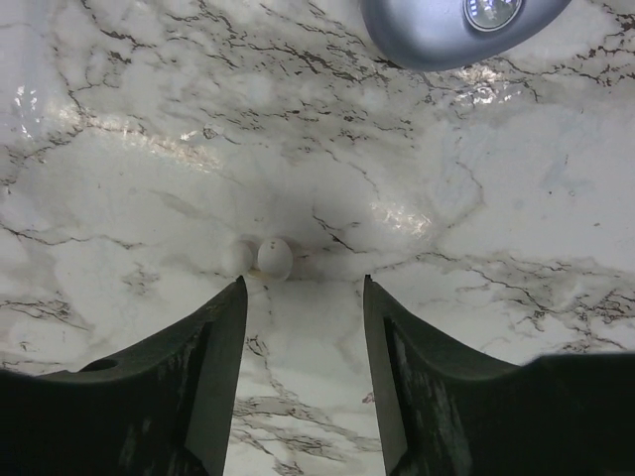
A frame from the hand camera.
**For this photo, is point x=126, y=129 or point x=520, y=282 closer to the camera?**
point x=126, y=129

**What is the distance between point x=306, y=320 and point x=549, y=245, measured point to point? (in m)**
roughly 0.114 m

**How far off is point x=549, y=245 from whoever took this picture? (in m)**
roughly 0.171 m

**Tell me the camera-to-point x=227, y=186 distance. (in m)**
roughly 0.152 m

